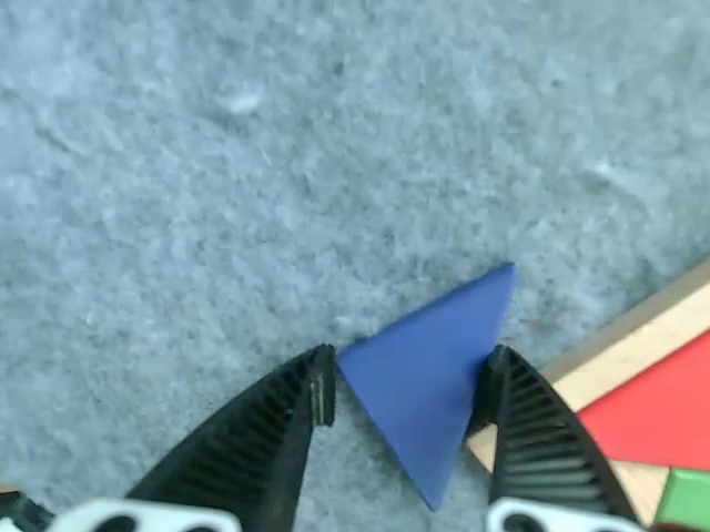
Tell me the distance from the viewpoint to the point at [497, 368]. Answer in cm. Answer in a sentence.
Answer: From the viewpoint of this photo, the point at [497, 368] is 10.8 cm away.
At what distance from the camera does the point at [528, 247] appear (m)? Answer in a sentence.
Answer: In camera coordinates, the point at [528, 247] has a depth of 0.116 m.
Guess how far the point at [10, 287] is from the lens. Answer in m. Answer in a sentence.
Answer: The point at [10, 287] sits 0.124 m from the camera.
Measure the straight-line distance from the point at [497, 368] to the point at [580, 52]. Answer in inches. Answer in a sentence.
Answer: In the real scene, the point at [497, 368] and the point at [580, 52] are separated by 2.7 in, point to point.
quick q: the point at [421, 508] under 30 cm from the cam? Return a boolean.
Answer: true
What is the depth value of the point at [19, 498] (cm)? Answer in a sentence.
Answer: The distance from the camera to the point at [19, 498] is 14.0 cm.
